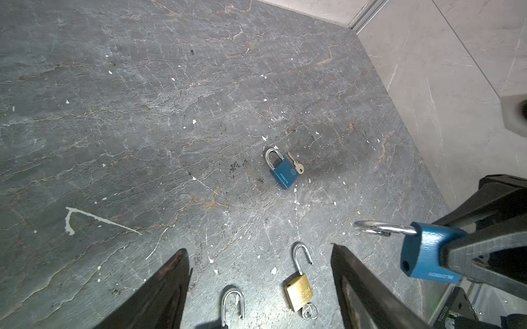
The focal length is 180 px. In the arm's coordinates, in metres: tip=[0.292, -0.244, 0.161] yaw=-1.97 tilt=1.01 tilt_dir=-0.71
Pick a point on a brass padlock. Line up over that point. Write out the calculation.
Brass padlock: at (299, 292)
Where the gripper would land: (207, 259)
Gap right in the image ≈ 0.119 m
Gap up in the image ≈ -0.037 m
Image right, in the arm's axes = (cos(yaw), sin(yaw)) = (cos(-1.97), sin(-1.97)) = (-0.389, -0.921)
Image up, in the arm's axes = (-sin(yaw), cos(yaw)) = (0.921, -0.389)
Move = gap right * image right + gap up * image up = 0.119 * (-0.389, -0.921) + (-0.037) * (0.921, -0.389) = (-0.080, -0.095) m
New position = tip + move = (0.292, -0.244) + (-0.080, -0.095) = (0.212, -0.339) m
Length of the move = sqrt((-0.080)^2 + (-0.095)^2) = 0.124 m
Lined up before the move (within 0.02 m)? 0.124 >= 0.02, so no
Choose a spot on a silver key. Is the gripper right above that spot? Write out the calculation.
Silver key: at (299, 167)
Where the gripper would land: (207, 259)
Gap right in the image ≈ 0.138 m
Gap up in the image ≈ 0.130 m
Image right, in the arm's axes = (cos(yaw), sin(yaw)) = (cos(-1.97), sin(-1.97)) = (-0.389, -0.921)
Image up, in the arm's axes = (-sin(yaw), cos(yaw)) = (0.921, -0.389)
Move = gap right * image right + gap up * image up = 0.138 * (-0.389, -0.921) + 0.130 * (0.921, -0.389) = (0.066, -0.178) m
New position = tip + move = (0.292, -0.244) + (0.066, -0.178) = (0.358, -0.422) m
Length of the move = sqrt(0.066^2 + (-0.178)^2) = 0.190 m
Lined up (within 0.02 m)? 0.190 >= 0.02, so no
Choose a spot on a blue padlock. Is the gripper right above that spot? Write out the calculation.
Blue padlock: at (284, 173)
Where the gripper would land: (207, 259)
Gap right in the image ≈ 0.100 m
Gap up in the image ≈ 0.110 m
Image right, in the arm's axes = (cos(yaw), sin(yaw)) = (cos(-1.97), sin(-1.97)) = (-0.389, -0.921)
Image up, in the arm's axes = (-sin(yaw), cos(yaw)) = (0.921, -0.389)
Move = gap right * image right + gap up * image up = 0.100 * (-0.389, -0.921) + 0.110 * (0.921, -0.389) = (0.062, -0.135) m
New position = tip + move = (0.292, -0.244) + (0.062, -0.135) = (0.354, -0.379) m
Length of the move = sqrt(0.062^2 + (-0.135)^2) = 0.149 m
Lined up (within 0.02 m)? 0.149 >= 0.02, so no
